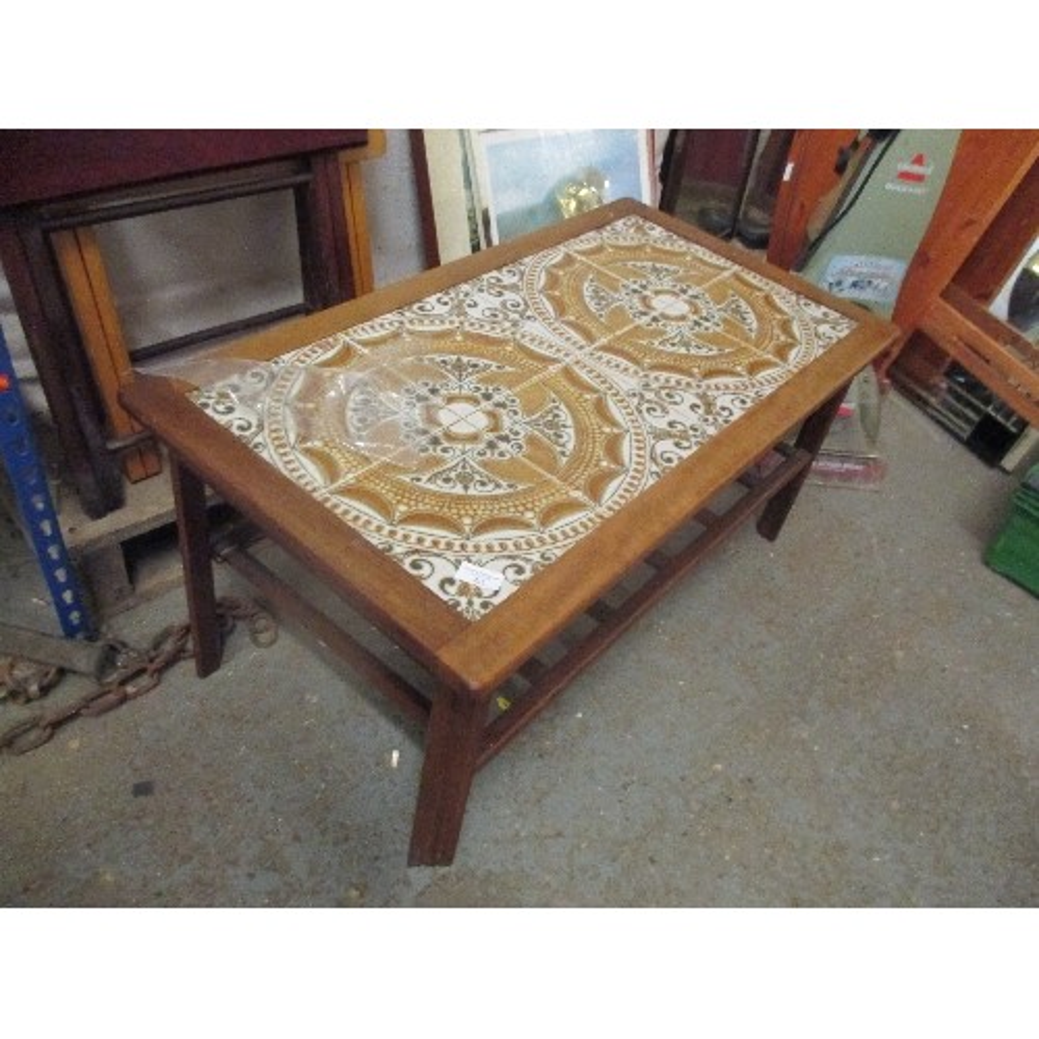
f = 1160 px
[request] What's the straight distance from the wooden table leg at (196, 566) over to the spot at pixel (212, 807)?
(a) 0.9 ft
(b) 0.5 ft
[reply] (a) 0.9 ft
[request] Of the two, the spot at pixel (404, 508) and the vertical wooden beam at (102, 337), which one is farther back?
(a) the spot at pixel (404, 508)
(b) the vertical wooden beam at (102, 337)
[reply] (b) the vertical wooden beam at (102, 337)
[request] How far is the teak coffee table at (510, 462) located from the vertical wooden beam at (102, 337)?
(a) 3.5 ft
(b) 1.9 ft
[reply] (b) 1.9 ft
